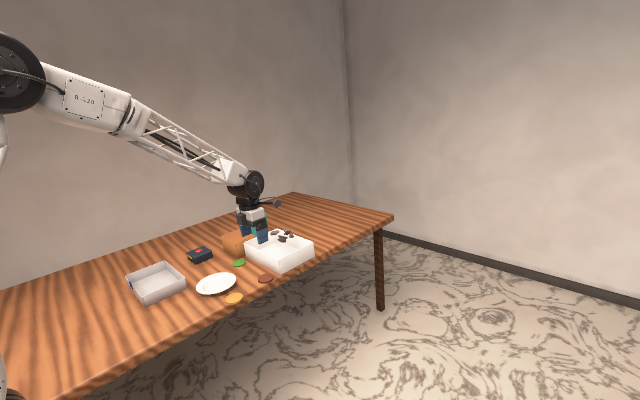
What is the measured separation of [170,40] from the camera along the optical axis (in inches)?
79.37

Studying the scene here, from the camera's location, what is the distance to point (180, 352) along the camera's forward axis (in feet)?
6.675

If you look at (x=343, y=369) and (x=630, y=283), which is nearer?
(x=343, y=369)

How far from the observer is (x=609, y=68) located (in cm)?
183.0

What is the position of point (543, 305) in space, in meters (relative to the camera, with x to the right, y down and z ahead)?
(1.507, 0.711, 2.147)

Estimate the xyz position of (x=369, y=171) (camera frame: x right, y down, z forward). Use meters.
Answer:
(0.513, -0.295, 3.299)

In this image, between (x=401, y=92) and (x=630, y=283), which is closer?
(x=630, y=283)

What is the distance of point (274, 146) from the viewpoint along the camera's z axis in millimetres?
2702

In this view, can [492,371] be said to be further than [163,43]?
No

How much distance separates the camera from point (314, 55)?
9.331 ft

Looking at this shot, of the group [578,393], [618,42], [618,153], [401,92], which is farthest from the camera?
[401,92]

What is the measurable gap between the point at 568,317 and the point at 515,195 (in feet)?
2.831

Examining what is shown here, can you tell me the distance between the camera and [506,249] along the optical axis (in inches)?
99.45

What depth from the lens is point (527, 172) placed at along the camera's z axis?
2.272 meters

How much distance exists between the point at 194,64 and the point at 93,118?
173.3 cm

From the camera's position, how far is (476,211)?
8.575ft

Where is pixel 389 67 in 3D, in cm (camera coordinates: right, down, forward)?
(61.4, -117.0, 281.2)

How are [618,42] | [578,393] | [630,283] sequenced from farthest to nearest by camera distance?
1. [630,283]
2. [618,42]
3. [578,393]

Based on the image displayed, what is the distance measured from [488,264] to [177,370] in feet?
7.929

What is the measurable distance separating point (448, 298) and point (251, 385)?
1454 mm

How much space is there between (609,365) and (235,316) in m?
2.235

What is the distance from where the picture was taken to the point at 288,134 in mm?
2785

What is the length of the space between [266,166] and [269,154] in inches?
4.10
